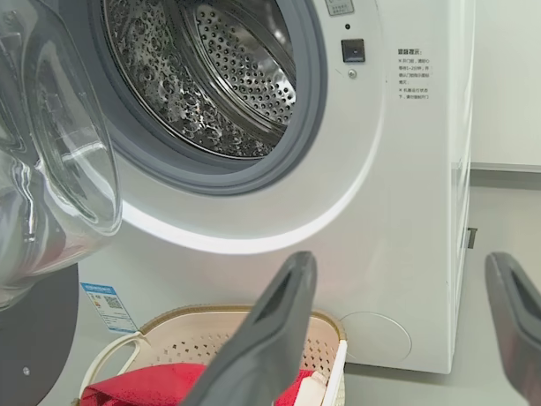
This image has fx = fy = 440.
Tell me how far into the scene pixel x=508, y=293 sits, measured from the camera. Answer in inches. 3.1 inches
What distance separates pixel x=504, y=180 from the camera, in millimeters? 1011 millimeters
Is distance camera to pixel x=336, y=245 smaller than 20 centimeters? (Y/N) N
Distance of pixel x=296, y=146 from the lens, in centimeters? 46.2 centimeters
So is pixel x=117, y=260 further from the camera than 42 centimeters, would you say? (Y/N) Y
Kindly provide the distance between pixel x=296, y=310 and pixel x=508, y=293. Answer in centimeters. 4.3 centimeters
